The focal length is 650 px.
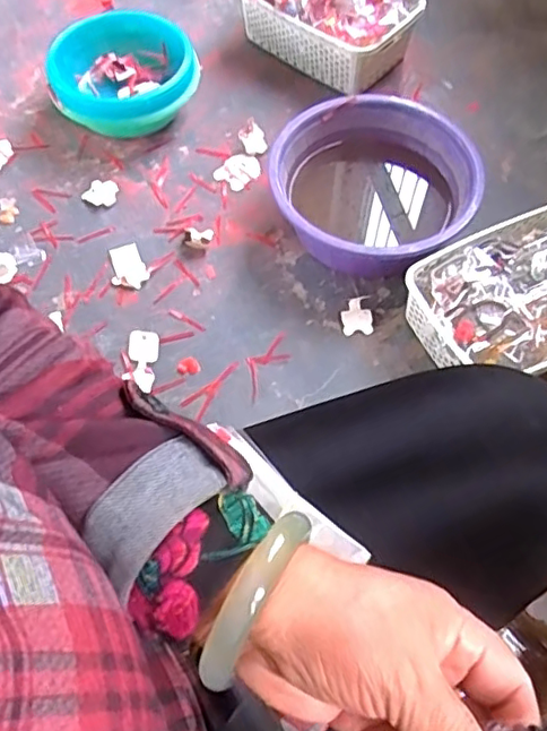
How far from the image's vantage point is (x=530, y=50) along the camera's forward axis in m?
1.190

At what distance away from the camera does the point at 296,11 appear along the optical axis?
1.041 m

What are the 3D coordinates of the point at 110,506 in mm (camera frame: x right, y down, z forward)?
(-62, 53, 249)

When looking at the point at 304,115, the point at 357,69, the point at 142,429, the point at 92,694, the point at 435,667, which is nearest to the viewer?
the point at 92,694

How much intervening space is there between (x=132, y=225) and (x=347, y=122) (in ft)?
1.175

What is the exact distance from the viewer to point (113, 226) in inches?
38.96

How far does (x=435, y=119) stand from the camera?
36.94 inches

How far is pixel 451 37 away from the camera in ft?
3.949

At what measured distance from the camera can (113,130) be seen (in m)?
1.028

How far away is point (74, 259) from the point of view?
96.6cm

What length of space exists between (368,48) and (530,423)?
0.837 metres

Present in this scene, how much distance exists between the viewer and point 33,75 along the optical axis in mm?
1156

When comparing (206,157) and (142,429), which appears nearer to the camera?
(142,429)

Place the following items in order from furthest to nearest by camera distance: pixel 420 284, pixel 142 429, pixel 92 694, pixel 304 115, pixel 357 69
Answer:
1. pixel 357 69
2. pixel 304 115
3. pixel 420 284
4. pixel 142 429
5. pixel 92 694

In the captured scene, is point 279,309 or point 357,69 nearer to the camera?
point 279,309

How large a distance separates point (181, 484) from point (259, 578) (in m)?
0.047

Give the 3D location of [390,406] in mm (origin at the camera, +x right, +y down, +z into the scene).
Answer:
(75, 26, 421)

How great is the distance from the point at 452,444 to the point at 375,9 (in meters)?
0.882

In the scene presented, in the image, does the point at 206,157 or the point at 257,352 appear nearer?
the point at 257,352

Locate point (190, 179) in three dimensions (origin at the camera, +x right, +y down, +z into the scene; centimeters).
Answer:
(-13.3, -29.7, 103.1)

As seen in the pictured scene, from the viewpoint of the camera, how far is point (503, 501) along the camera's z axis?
400mm

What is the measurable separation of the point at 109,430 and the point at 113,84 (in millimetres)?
984

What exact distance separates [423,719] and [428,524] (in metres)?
0.180
